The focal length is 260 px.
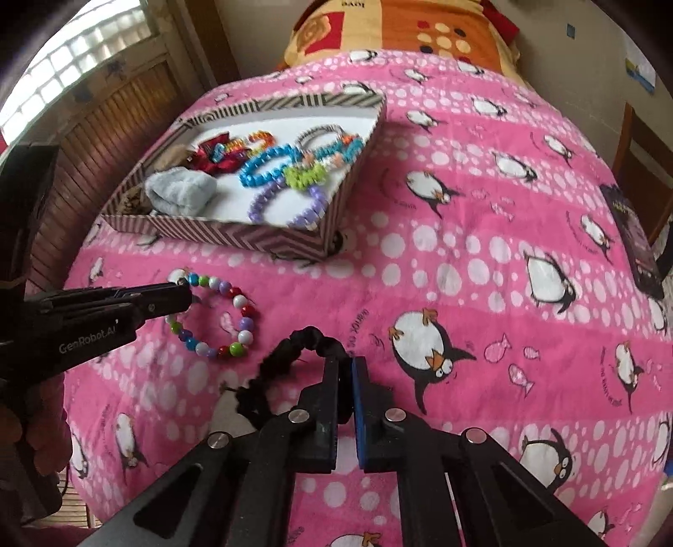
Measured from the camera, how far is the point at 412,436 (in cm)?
6.8

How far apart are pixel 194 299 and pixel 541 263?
10.68 inches

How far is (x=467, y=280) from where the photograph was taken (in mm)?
158

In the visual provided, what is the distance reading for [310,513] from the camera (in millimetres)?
107

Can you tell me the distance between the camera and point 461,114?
0.816 ft

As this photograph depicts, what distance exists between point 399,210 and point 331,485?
19.4cm

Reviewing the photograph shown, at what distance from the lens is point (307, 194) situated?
0.684ft

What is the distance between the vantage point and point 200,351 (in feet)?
0.500

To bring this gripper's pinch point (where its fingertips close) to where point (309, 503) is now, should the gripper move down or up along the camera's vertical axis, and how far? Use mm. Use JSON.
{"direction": "down", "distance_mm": 77}

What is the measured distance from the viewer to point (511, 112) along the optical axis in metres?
0.235

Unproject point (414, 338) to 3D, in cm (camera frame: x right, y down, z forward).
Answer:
(4.4, 2.4, 14.6)

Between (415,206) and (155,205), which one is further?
(155,205)

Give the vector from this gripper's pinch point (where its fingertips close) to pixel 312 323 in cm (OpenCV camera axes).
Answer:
(-1.7, -2.1, 3.0)

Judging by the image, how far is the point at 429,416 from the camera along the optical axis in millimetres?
125

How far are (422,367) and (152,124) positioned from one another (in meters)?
0.781

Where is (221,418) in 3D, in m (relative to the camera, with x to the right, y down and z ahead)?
(-0.073, 0.075, 0.138)

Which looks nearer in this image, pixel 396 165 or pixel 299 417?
pixel 299 417

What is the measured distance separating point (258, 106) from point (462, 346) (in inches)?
14.85

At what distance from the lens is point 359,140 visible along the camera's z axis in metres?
0.222

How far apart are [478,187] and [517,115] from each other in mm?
210

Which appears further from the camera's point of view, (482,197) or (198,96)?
(198,96)

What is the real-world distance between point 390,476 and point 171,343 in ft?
0.574

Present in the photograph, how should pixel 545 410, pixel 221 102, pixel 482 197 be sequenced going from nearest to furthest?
pixel 545 410
pixel 482 197
pixel 221 102

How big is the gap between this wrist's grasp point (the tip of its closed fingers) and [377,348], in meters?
0.029

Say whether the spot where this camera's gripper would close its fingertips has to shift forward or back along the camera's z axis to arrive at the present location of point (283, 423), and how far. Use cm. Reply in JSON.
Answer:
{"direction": "back", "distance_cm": 5.5}

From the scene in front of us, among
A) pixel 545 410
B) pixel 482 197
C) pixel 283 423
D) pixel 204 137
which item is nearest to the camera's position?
pixel 283 423

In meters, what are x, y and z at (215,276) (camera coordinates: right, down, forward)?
(-0.095, -0.017, 0.185)
